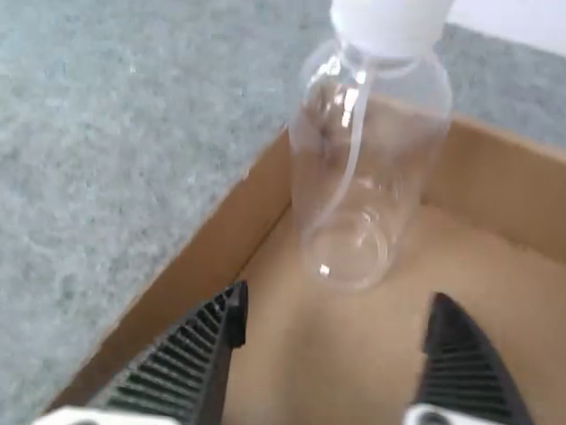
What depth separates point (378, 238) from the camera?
7.21 inches

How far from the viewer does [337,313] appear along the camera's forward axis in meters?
0.169

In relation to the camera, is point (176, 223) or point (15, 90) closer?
point (176, 223)

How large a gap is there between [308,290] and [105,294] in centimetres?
8.8

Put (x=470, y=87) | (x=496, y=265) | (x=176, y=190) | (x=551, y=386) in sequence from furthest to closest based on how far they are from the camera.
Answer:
(x=470, y=87)
(x=176, y=190)
(x=496, y=265)
(x=551, y=386)

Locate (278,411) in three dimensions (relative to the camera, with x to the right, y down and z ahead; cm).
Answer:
(-0.2, 7.3, 15.0)

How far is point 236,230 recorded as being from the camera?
0.166 m

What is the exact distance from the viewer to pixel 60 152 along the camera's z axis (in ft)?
0.734

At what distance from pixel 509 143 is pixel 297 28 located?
181mm

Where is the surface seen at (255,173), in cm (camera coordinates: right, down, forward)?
(-1.1, -1.5, 16.2)

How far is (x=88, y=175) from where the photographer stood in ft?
0.704

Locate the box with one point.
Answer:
[220,242]

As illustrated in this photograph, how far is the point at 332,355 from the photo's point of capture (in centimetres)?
16.0

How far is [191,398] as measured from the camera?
87 mm

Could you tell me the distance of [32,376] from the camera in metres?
0.160

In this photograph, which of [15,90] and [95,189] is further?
[15,90]

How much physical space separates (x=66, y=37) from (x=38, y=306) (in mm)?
196

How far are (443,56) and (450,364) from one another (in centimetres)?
23.2

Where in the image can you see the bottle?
[365, 170]
